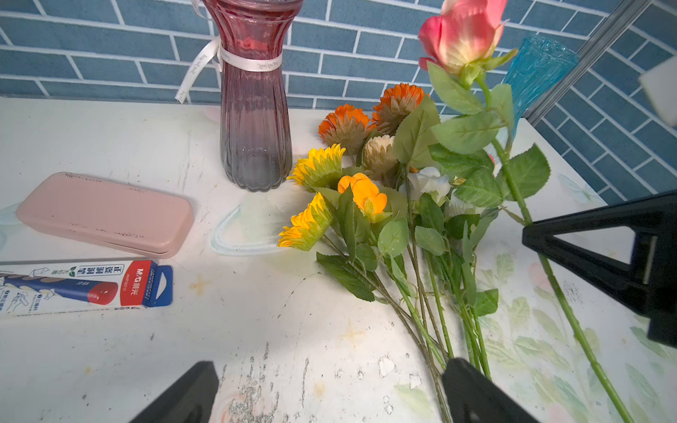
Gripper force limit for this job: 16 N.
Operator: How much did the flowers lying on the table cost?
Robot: I can't tell the cost of the flowers from a photo.
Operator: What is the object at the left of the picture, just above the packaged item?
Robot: A pink case with rounded corners
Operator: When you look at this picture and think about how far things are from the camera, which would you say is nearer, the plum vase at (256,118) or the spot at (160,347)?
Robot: Of the two, the plum vase at (256,118) and the spot at (160,347), the one nearest the camera is the spot at (160,347).
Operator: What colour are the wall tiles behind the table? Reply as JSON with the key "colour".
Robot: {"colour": "blue"}
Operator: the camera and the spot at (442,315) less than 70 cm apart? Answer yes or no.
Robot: yes
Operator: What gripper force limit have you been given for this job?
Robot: 16 N
